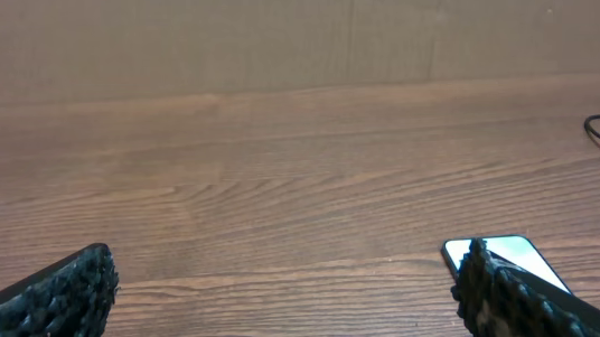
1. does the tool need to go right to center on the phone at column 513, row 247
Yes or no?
yes
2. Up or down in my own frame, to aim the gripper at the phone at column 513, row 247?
down
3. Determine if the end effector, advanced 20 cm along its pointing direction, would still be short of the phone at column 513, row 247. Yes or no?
no
